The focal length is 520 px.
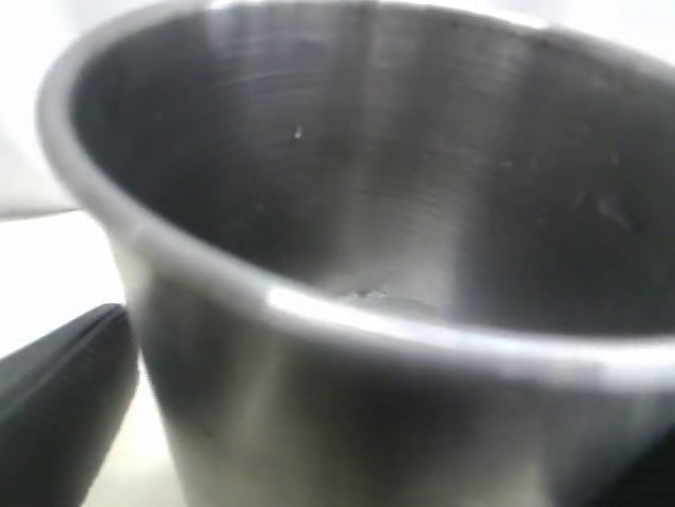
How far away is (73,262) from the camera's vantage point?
0.240 metres

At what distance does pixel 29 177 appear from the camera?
0.845ft

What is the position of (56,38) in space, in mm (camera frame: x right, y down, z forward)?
(-120, -82, 225)

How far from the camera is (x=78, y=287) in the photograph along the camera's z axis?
228 millimetres

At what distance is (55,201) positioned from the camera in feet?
0.881

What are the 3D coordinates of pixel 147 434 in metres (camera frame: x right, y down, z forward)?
(-0.064, 0.069, 0.177)

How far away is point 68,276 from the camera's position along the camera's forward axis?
233mm

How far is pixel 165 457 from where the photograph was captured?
17.1 cm

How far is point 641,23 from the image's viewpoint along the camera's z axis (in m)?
0.322

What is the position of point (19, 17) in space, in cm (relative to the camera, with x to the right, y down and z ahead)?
(-13.0, -8.7, 21.6)

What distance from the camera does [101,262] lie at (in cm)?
24.3

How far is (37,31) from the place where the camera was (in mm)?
221
